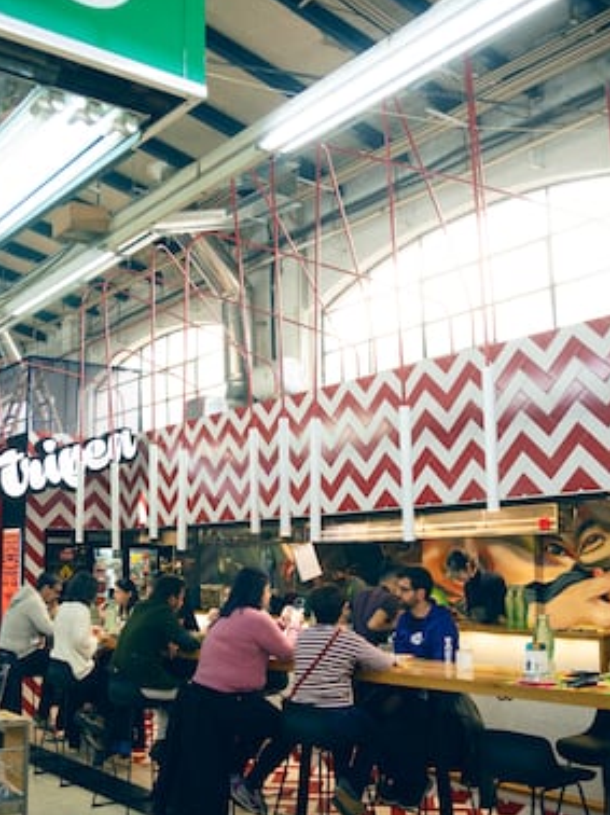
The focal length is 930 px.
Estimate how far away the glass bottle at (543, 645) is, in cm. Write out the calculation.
Edges: (547, 615), (547, 670)
Physical span ≈ 32.7 cm
Span in the image = 670 - 615 = 55 px
Depth = focal length · physical span / span in the image = 930 · 32.7 / 55 = 552.9 cm
